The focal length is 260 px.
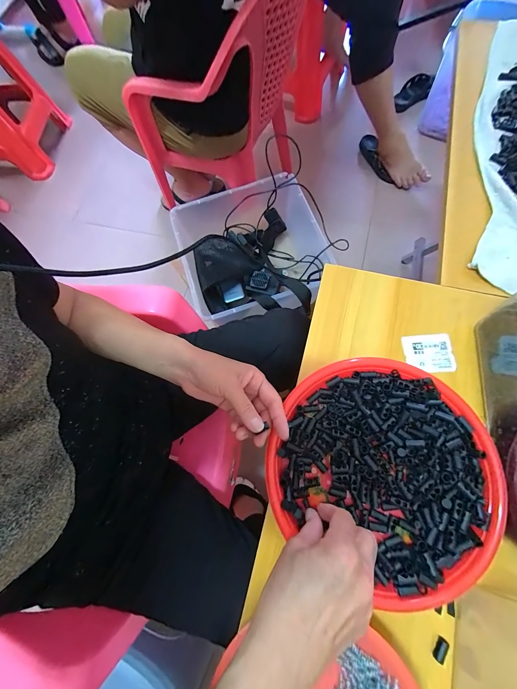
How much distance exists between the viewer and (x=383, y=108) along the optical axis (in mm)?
861

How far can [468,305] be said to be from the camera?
0.345 metres

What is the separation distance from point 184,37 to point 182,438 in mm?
770

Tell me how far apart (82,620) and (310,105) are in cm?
154.2

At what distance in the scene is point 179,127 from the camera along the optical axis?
60.7cm

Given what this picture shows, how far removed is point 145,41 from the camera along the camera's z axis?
0.531 m

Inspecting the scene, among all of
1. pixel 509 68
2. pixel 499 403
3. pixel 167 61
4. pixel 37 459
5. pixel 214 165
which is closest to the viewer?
pixel 37 459

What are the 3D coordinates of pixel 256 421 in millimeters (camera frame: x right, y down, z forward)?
(-2, 83, 283)

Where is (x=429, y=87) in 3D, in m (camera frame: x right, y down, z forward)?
(0.646, -0.969, 0.991)

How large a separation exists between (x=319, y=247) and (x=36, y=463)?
64.3 centimetres

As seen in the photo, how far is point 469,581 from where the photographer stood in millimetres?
252

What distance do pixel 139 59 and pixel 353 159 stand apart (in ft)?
2.715

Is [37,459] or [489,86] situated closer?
[37,459]

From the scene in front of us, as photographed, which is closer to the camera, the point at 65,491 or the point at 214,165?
the point at 65,491

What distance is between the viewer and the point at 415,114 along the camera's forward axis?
107.6cm

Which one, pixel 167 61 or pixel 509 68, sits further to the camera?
pixel 167 61

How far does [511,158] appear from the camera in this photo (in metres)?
0.397

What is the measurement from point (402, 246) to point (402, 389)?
1.044 metres

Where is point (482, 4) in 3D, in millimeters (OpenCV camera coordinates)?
(704, -1069, 825)

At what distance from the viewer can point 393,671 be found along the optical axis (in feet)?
0.793

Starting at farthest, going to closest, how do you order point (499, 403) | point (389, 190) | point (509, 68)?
point (389, 190), point (509, 68), point (499, 403)

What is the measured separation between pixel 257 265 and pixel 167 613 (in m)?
0.631

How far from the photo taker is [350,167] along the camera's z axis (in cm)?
108.5
